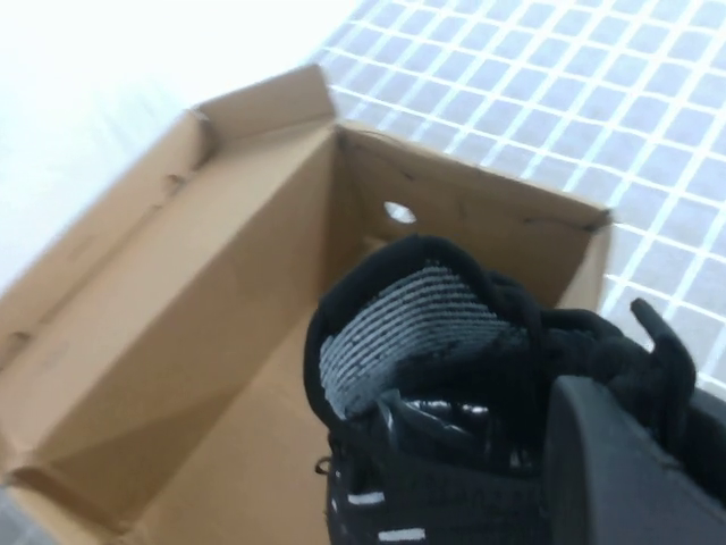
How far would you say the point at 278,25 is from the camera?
28.31 inches

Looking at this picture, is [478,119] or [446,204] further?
[478,119]

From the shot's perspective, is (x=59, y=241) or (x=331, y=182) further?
(x=59, y=241)

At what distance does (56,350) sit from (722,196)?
52.3cm

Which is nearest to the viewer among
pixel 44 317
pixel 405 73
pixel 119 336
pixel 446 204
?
pixel 119 336

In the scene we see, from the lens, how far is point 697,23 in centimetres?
66.3

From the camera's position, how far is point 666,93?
620 mm

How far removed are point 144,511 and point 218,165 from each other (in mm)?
296

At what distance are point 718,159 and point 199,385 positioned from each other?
44.9cm

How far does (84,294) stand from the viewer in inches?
22.77

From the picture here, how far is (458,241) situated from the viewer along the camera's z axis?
1.741ft

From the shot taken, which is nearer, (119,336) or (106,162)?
(119,336)

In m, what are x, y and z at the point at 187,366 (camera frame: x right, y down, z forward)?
(-0.118, 0.054, 0.477)

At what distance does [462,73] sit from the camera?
0.705m

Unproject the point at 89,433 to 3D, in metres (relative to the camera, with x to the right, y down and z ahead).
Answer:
(-0.166, 0.090, 0.429)

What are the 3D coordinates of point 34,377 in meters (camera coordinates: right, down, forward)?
(-0.230, 0.064, 0.495)

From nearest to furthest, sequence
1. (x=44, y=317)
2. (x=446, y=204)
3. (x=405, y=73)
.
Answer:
(x=446, y=204)
(x=44, y=317)
(x=405, y=73)

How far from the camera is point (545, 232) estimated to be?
455 mm

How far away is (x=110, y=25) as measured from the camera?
22.35 inches

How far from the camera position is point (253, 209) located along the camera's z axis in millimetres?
476

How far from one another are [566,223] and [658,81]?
284 mm

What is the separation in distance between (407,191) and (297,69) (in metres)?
0.123

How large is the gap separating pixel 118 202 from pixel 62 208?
4.7 cm
